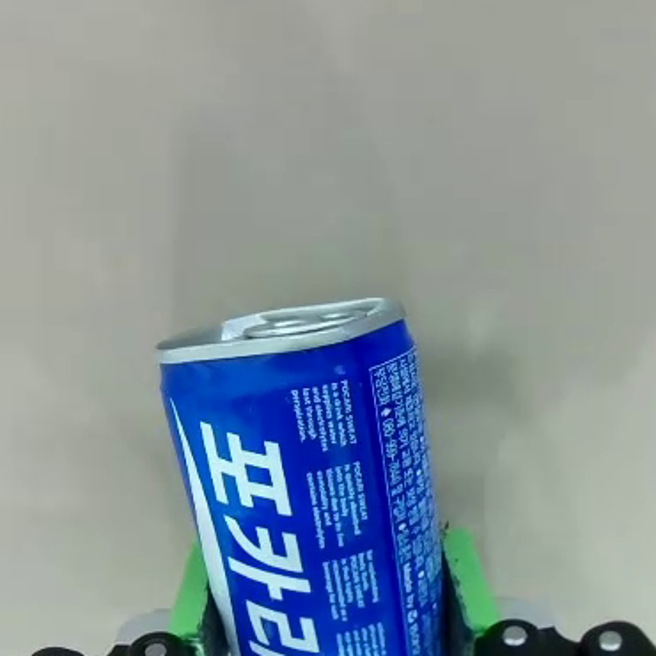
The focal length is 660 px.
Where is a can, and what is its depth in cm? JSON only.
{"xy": [296, 403], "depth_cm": 10.1}
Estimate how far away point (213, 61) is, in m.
0.15
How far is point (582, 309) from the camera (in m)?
0.17
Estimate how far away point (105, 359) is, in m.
0.17
